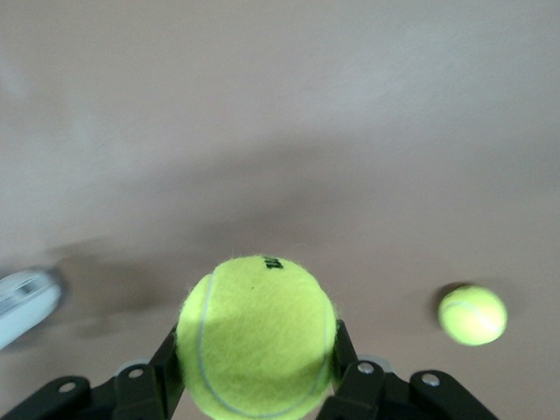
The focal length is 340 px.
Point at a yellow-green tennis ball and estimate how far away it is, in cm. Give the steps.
Position in the image: (257, 323)
Edges: (177, 337), (334, 337)
Span in the image = 334 - 177 = 157 px
Actual span ≈ 6.1 cm
Depth = focal length * actual span / span in the image = 340 * 6.1 / 157 = 13.2 cm
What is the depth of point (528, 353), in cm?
44.2
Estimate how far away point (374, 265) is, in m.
0.44
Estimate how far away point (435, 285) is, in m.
0.43
